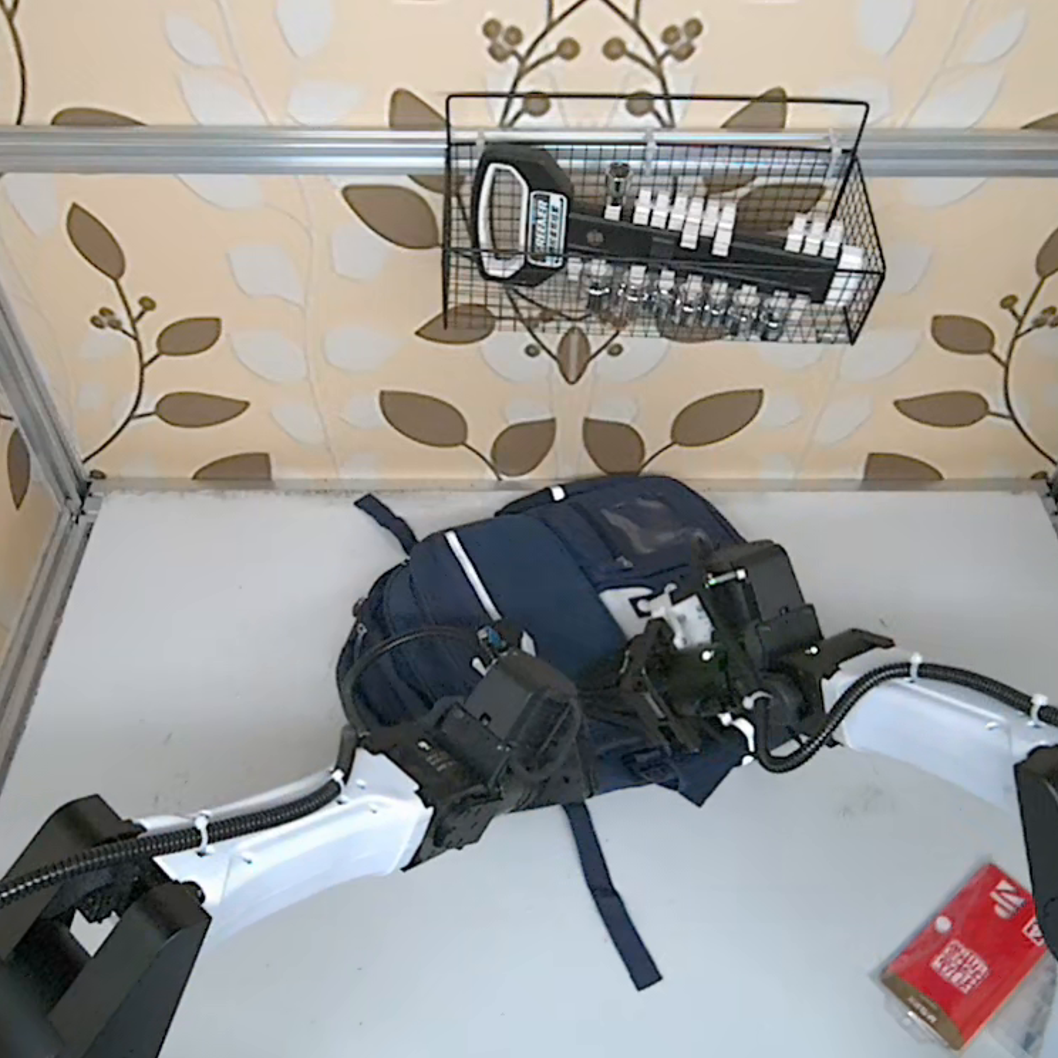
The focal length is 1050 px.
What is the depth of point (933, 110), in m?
0.924
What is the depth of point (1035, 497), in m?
1.232
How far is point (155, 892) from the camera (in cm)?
48.2
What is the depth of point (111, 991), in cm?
44.6
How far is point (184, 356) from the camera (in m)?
1.136
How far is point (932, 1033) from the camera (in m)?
0.839
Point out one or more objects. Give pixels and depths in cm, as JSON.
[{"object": "socket set black rail", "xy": [524, 226], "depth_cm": 88.1}]
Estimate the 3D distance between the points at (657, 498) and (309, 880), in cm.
69.1
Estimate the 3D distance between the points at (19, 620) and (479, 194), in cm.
71.3
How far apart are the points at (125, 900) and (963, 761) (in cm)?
45.3
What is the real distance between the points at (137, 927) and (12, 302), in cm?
85.7
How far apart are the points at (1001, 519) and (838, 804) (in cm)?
45.3
